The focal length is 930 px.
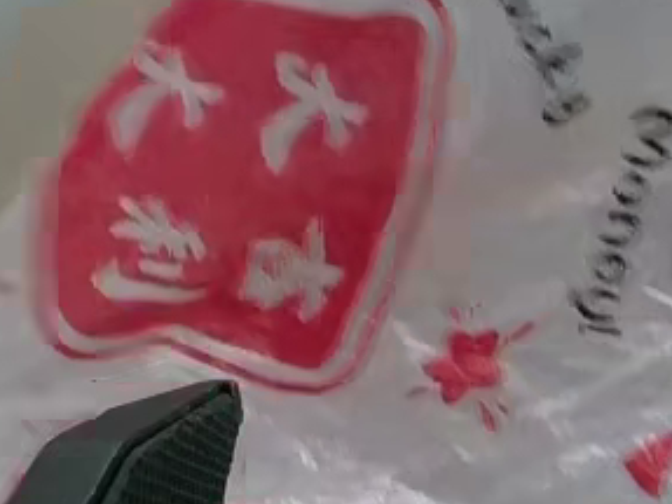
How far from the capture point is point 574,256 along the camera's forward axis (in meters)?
0.19

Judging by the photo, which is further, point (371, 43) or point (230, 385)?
point (371, 43)

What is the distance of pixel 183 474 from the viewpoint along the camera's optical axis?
0.09m

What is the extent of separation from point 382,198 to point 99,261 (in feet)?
0.21

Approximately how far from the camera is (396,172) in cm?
19.6

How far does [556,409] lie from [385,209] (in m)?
0.06

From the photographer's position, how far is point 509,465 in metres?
0.18

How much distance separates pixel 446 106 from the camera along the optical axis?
0.635 ft

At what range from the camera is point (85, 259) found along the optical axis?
212 millimetres

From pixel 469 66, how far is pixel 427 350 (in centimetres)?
5.9

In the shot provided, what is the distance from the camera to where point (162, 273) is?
0.686 feet

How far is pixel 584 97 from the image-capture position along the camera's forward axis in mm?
186

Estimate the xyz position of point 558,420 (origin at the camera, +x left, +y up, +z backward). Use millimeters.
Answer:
(-45, -34, -181)

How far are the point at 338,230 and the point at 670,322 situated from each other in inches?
2.83

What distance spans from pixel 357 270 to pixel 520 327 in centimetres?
3.7

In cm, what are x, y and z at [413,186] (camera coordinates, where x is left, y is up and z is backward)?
(-1.6, 1.3, -19.6)

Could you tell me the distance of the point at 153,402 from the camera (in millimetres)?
101

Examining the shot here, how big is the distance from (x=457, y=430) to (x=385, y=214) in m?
0.05

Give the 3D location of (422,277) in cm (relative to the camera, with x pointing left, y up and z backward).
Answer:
(-1.9, -0.6, -19.6)
